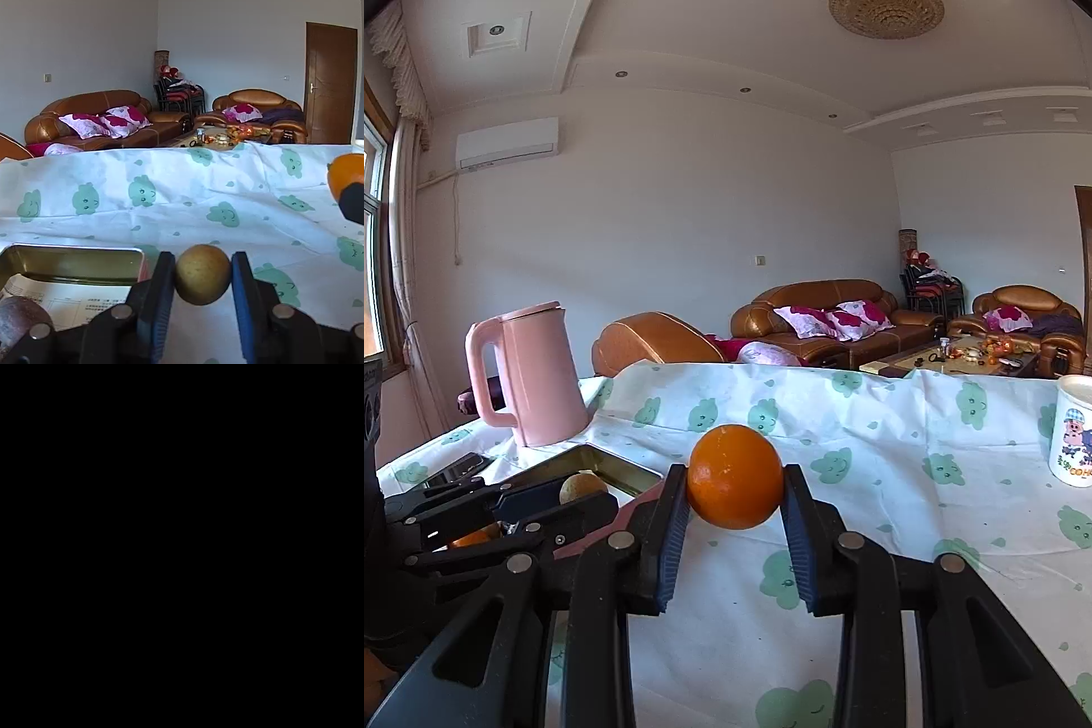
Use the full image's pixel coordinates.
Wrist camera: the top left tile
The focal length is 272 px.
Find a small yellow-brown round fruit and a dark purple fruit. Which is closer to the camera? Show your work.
Small yellow-brown round fruit: pixel (203, 273), depth ≈ 10.6 cm
Dark purple fruit: pixel (19, 321), depth ≈ 14.1 cm
Depths: 10.6 < 14.1
Closer to the camera: small yellow-brown round fruit
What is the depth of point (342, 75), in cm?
370.8
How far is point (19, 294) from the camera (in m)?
0.211
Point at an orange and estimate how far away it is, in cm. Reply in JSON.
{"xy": [362, 170], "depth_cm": 11.9}
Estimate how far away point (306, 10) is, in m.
3.490
